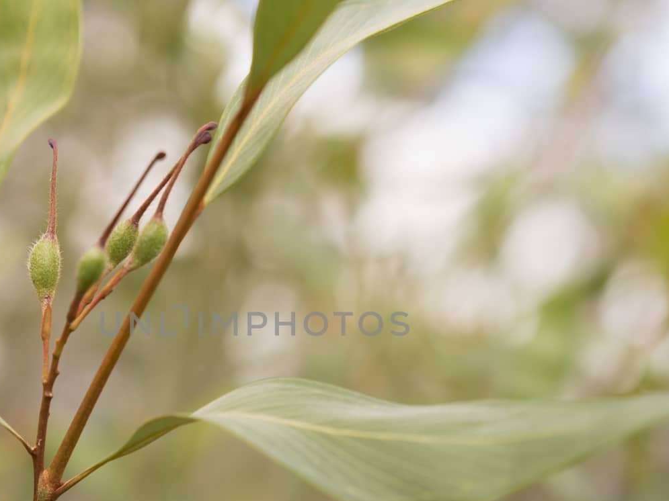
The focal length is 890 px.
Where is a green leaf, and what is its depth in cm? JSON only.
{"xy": [417, 438], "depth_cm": 12.1}
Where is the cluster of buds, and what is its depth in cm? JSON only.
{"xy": [112, 239], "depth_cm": 14.1}
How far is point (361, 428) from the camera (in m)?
0.125
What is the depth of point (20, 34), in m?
0.169
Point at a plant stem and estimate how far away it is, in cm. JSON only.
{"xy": [148, 288], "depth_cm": 12.6}
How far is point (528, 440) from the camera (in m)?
0.111
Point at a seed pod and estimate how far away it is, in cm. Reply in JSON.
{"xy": [45, 266], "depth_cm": 14.4}
